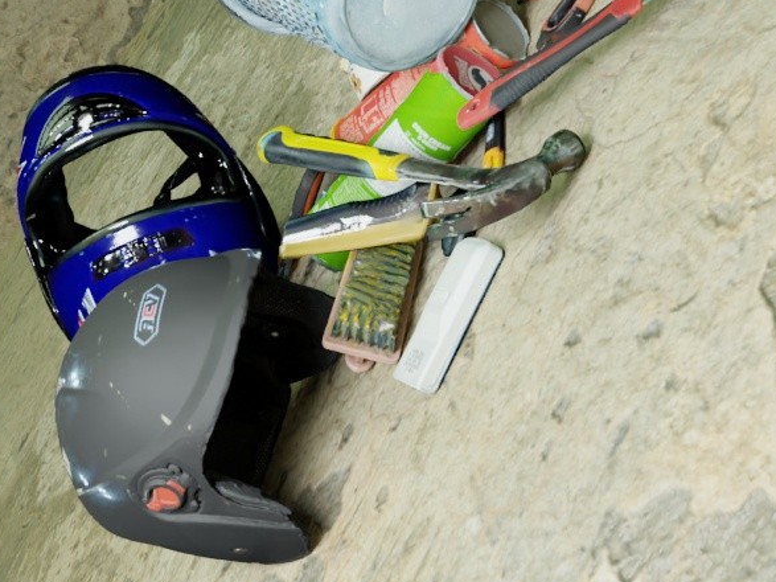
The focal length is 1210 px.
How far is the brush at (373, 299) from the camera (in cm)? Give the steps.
Edges: (391, 245), (356, 372)
Actual span across the line of sight: about 11.1 cm
Apparent span = sqrt((391 - 356)^2 + (372 - 245)^2) = 132 px
Depth = focal length * actual span / apparent span = 1210 * 11.1 / 132 = 101.8 cm
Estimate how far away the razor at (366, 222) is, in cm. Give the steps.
Edges: (282, 238), (430, 217)
Actual span across the line of sight: about 12.1 cm
Apparent span = sqrt((430 - 282)^2 + (238 - 217)^2) = 149 px
Depth = focal length * actual span / apparent span = 1210 * 12.1 / 149 = 98.3 cm
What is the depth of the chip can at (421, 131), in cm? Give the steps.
Edges: (314, 209), (497, 68)
Actual span across the line of sight: about 20.4 cm
Apparent span = sqrt((497 - 314)^2 + (209 - 68)^2) = 231 px
Depth = focal length * actual span / apparent span = 1210 * 20.4 / 231 = 106.9 cm
